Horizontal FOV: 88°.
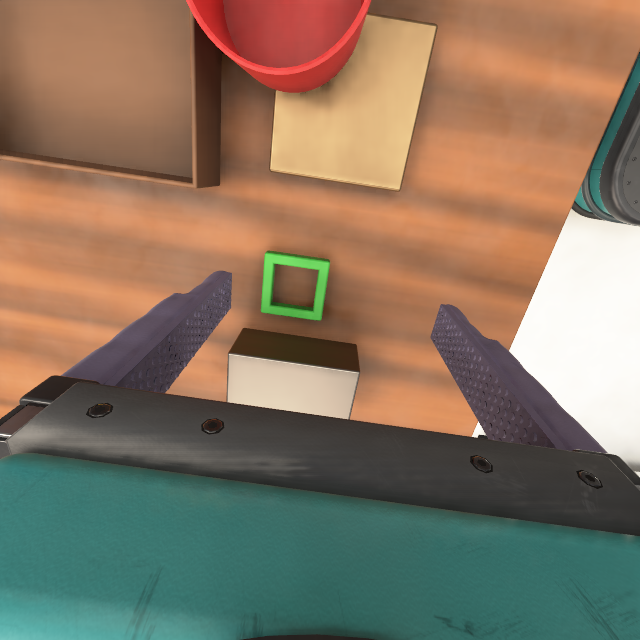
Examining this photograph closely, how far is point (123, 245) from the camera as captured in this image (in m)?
0.26

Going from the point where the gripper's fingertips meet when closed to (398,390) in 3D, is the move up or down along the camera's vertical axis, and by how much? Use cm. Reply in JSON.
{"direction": "down", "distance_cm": 7.4}

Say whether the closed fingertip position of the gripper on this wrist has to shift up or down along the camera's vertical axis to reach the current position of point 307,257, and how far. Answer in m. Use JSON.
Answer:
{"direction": "up", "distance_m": 0.038}

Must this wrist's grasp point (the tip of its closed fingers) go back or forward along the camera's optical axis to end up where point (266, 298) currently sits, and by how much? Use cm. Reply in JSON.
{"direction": "forward", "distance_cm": 5.4}

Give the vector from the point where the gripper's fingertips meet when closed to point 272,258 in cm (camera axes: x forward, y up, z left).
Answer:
(4.1, 3.7, 4.5)

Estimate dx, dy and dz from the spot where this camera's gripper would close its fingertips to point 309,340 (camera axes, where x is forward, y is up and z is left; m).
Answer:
(0.071, -0.026, 0.018)

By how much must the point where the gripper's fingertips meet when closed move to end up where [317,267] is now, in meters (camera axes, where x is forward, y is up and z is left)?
(0.042, 0.031, 0.011)

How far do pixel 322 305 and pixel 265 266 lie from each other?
54mm

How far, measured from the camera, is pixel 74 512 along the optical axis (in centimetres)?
5.0

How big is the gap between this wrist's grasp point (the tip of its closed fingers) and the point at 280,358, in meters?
0.07

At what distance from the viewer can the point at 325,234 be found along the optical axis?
250 mm

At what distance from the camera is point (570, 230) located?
41.25 inches

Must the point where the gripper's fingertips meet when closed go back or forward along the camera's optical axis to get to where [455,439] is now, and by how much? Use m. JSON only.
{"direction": "back", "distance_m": 0.130}

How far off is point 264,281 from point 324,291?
47mm

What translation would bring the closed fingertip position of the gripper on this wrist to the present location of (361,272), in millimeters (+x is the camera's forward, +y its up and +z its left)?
(53, 29, -24)

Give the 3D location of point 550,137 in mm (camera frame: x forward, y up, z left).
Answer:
(218, 120, -152)

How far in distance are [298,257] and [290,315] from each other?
0.157 feet

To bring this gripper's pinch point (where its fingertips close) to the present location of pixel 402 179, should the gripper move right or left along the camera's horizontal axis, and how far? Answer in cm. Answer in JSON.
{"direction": "right", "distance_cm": 4.6}

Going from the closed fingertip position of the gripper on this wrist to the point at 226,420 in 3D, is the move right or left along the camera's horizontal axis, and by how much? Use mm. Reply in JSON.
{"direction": "left", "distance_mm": 29}

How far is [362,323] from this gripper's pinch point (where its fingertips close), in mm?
77
